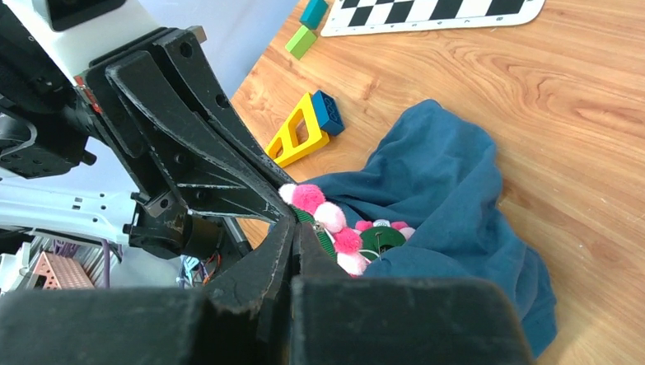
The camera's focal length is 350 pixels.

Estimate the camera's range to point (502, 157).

It's roughly 13.6 inches from the lens.

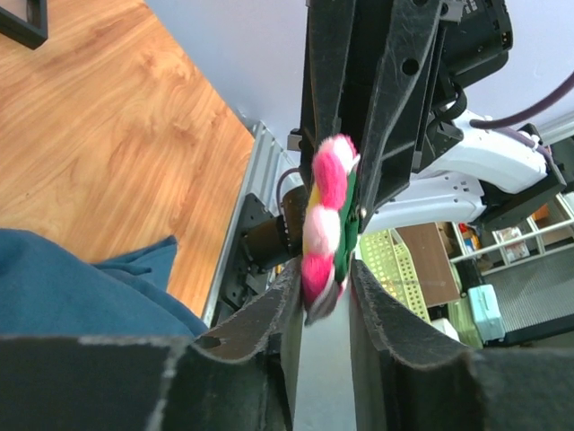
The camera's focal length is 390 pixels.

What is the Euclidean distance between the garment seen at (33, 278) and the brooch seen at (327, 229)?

Close to 6.4 inches.

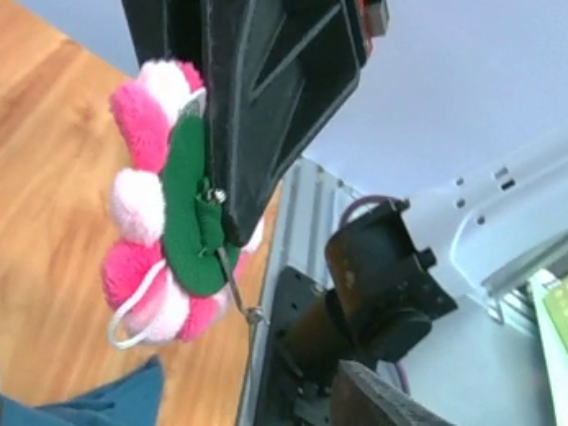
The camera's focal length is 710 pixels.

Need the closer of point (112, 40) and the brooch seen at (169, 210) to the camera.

Pretty sure it's the brooch seen at (169, 210).

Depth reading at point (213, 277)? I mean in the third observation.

Roughly 6.7 inches.

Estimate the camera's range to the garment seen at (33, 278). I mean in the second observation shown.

Estimated at 8.0 inches.

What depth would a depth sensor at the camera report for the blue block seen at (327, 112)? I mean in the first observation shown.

19.2 inches, roughly.

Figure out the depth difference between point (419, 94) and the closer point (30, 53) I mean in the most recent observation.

5.7 inches more distance.

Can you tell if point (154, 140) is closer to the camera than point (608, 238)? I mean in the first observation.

Yes.

